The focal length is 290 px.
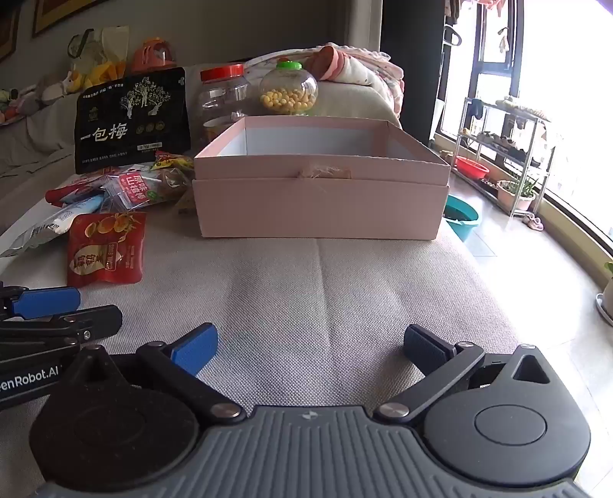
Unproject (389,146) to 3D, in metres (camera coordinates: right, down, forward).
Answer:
(0.104, -0.149, 0.346)

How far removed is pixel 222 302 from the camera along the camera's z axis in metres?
0.172

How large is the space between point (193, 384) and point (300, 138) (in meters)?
0.353

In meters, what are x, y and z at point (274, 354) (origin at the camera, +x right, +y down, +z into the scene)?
(-0.019, 0.050, 0.142)

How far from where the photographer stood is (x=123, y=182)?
22.2 centimetres

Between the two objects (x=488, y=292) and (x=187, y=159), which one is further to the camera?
(x=187, y=159)

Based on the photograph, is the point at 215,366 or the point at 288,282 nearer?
the point at 215,366

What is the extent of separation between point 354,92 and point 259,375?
44.9 cm

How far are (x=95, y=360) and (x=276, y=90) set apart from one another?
404 millimetres

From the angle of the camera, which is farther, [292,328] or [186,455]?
[292,328]

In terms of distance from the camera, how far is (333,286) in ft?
0.612

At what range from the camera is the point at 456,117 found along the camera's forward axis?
2.712m

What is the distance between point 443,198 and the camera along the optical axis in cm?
20.8

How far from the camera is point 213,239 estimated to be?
0.229 m

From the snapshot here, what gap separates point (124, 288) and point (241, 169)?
123mm

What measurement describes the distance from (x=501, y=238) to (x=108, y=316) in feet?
5.998

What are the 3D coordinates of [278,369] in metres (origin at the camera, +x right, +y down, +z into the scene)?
(-0.016, 0.056, 0.135)

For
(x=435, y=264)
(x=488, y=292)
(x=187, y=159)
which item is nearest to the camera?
(x=488, y=292)

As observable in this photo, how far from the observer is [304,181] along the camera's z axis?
20.1 centimetres

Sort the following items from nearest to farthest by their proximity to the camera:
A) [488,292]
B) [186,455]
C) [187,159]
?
[186,455] < [488,292] < [187,159]

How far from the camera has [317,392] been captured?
0.125 metres

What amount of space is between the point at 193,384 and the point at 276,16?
1.358 m

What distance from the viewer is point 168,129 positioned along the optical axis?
0.399 m
